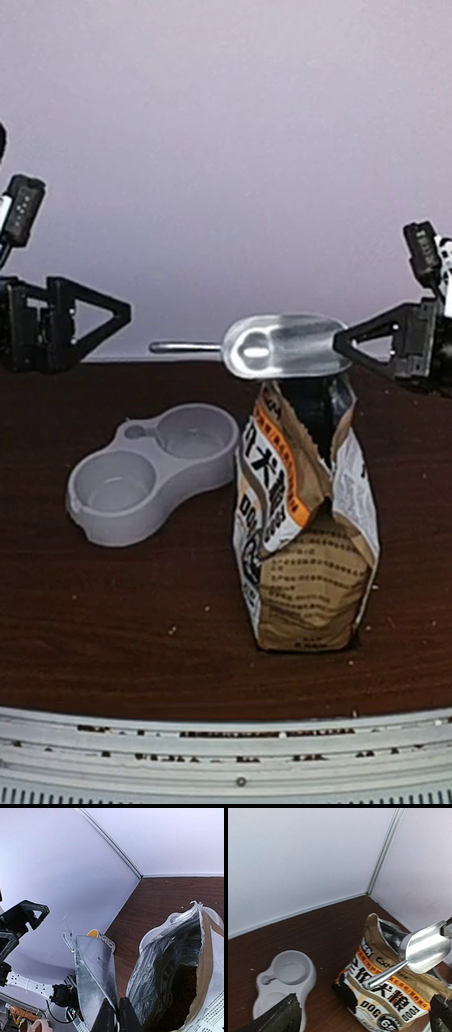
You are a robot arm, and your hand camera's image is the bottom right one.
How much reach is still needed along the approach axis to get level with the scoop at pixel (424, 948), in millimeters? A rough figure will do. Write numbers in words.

One hundred fifteen millimetres.

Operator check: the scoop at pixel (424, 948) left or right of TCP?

Right.

